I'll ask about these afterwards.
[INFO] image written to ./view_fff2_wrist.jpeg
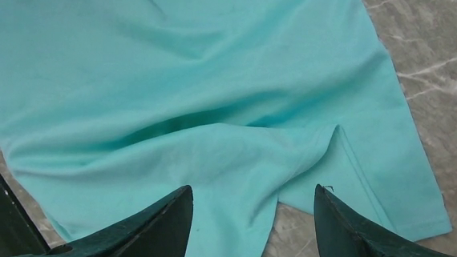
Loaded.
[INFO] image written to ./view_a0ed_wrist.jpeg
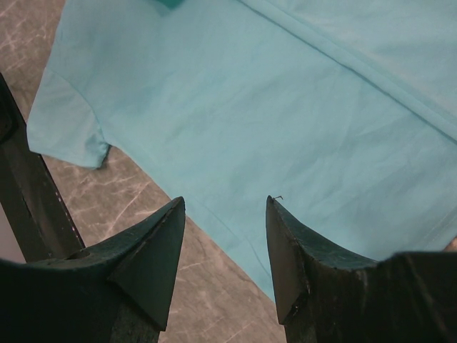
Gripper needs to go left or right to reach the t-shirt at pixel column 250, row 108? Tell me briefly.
It's right for the t-shirt at pixel column 250, row 108.
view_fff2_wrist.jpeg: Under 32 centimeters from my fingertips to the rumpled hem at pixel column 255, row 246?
Yes
